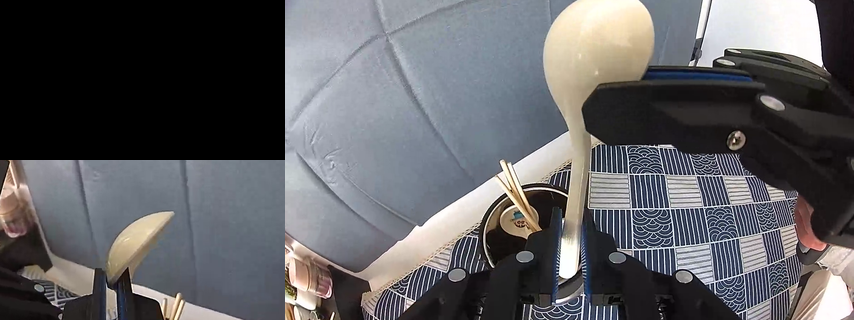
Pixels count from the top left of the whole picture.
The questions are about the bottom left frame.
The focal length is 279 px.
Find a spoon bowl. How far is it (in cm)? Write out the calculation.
Pixel: (141, 241)
Edge pixels: (119, 233), (148, 252)
Span in pixels = sqrt((148 - 119)**2 + (252 - 233)**2) = 35 px
True span ~ 1.7 cm
Distance from the camera = focal length * true span / span in pixels = 279 * 1.7 / 35 = 13.6 cm
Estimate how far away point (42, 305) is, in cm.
17.1
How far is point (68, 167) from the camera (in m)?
0.481
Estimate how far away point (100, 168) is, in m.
0.431
